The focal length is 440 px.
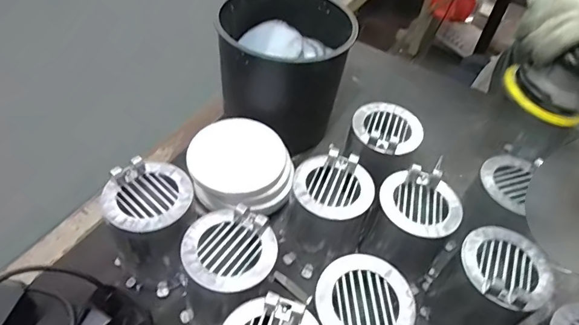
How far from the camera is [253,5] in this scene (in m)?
0.625

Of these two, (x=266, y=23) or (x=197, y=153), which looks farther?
(x=266, y=23)

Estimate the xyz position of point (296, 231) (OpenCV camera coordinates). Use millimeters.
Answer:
(8, 77, 487)

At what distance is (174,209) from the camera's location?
424mm

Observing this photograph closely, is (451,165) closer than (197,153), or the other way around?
(197,153)

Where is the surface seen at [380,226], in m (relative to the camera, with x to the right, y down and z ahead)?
(0.102, 0.072, 0.491)

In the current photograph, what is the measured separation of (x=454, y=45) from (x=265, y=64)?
192.2 centimetres

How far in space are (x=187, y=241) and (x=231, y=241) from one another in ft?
0.134

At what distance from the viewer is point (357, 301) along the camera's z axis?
0.384m

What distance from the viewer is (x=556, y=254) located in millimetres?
573

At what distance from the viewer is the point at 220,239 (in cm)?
41.3

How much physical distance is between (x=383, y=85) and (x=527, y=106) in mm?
254

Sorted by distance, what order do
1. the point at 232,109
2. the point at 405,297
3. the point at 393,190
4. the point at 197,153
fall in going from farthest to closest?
the point at 232,109, the point at 197,153, the point at 393,190, the point at 405,297

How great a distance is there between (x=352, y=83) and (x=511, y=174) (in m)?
0.353

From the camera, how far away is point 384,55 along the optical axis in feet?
2.785

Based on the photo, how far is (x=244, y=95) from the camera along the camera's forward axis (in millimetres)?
586

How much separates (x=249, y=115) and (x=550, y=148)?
0.434 m

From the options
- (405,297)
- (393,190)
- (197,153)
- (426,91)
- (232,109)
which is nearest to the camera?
(405,297)

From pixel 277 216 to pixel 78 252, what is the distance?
9.32 inches

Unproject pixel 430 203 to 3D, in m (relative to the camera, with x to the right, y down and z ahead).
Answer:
(0.151, 0.044, 0.468)

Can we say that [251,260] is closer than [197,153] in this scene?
Yes

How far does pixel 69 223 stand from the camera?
531 mm

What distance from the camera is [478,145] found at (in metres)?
0.706
